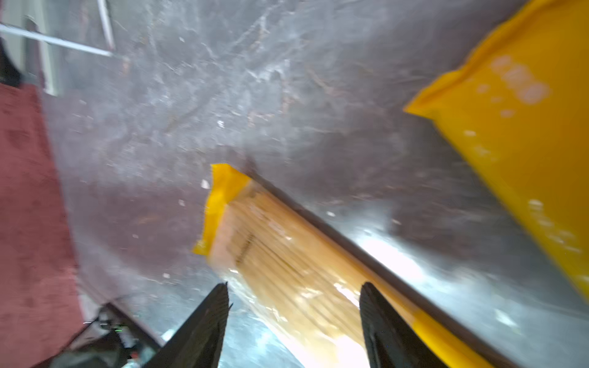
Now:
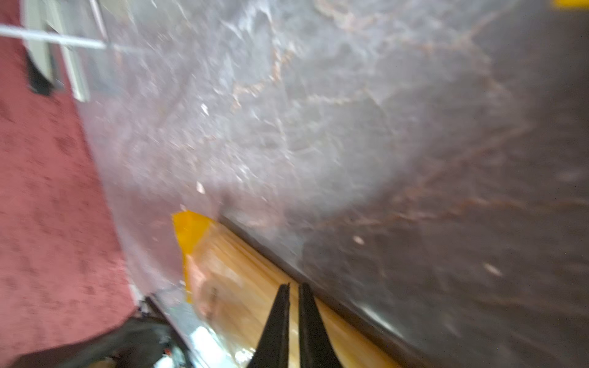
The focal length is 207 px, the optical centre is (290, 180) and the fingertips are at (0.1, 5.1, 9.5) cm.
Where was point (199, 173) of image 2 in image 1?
[206, 172]
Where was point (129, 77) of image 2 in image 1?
[137, 86]
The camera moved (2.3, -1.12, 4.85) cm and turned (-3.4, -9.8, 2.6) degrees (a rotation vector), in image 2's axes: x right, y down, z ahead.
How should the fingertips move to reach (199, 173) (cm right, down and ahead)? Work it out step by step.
Match in image 1: (206, 172)
Lens distortion: small
With the camera's turn undone = (206, 172) rotated by (3.4, 9.8, -2.6) degrees = (244, 163)
Shift in x = 244 - 199 = 45 px
Pixels from centre = 244 - 290 = -46 px
Depth = (focal length · move right - pixels from centre · move ahead) / shift = (207 · 2.3 - (-46) · 4.85) / 45 = (476.1 - (-223.1)) / 45 = 699.2 / 45 = 15.5 cm
Right of the camera = (x - centre x) · depth / focal length = (199 - 290) · 15.5 / 207 = -6.8 cm
Down from the camera = (y - centre y) · depth / focal length = (173 - 180) · 15.5 / 207 = -0.5 cm
From the fingertips = (right, down, depth) - fingertips = (-6.8, -0.5, 15.5) - (0.1, 5.1, 9.5) = (-6.9, -5.6, 6.0) cm
Is that point where the fingertips would close? no
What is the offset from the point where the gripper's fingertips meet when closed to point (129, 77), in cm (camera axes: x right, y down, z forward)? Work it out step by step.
Match in image 1: (137, 86)
Lens distortion: small
With the camera's turn undone = (137, 86) rotated by (3.4, 9.8, -2.6) degrees = (179, 87)
Shift in x = 179 - 129 = 50 px
Pixels from centre = 179 - 290 = -111 px
Depth = (focal length · move right - pixels from centre · move ahead) / shift = (207 · 2.3 - (-111) · 4.85) / 50 = (476.1 - (-538.35)) / 50 = 1014.45 / 50 = 20.3 cm
Right of the camera ≈ -15.9 cm
Down from the camera ≈ -9.4 cm
From the fingertips = (right, down, depth) - fingertips = (-15.9, -9.4, 20.3) - (0.1, 5.1, 9.5) = (-16.0, -14.5, 10.8) cm
Is that point where the fingertips would close? no
